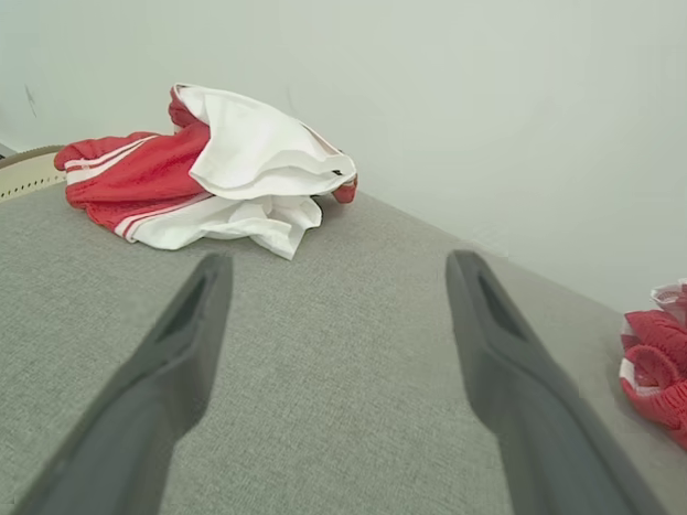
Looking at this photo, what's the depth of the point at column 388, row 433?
29.1 centimeters

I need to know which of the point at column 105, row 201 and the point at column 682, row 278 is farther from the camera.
the point at column 682, row 278

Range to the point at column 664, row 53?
59.3 centimeters

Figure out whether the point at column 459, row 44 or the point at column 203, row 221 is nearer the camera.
the point at column 203, row 221

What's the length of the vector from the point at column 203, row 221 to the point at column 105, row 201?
7.6 centimeters

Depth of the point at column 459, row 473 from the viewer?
28.3 centimeters

